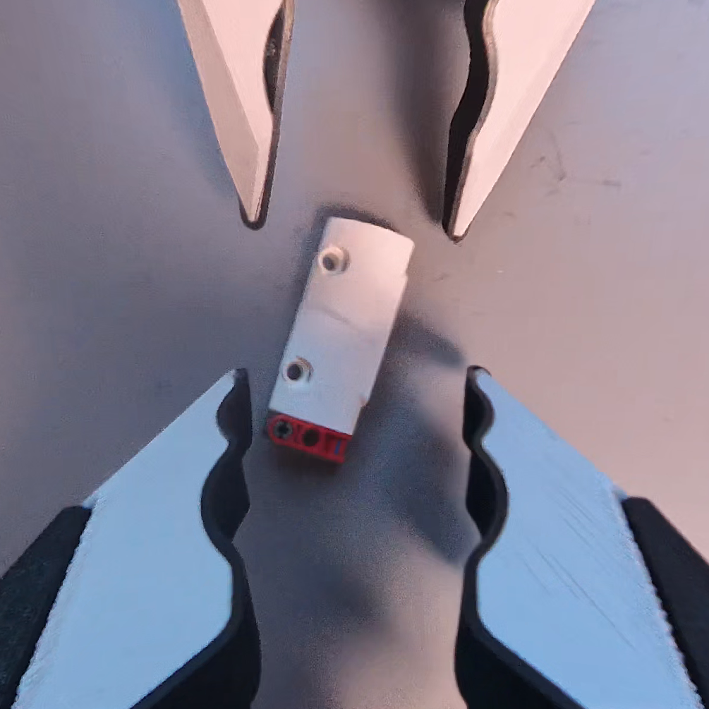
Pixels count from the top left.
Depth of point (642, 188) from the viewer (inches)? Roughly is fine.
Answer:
6 in
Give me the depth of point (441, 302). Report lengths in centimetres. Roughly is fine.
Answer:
16 cm
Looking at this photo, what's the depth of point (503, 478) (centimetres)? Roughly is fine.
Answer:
9 cm
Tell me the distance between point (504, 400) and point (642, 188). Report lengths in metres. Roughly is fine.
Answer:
0.08 m
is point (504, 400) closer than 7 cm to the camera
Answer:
no
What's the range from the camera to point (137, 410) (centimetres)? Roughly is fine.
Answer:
17 cm
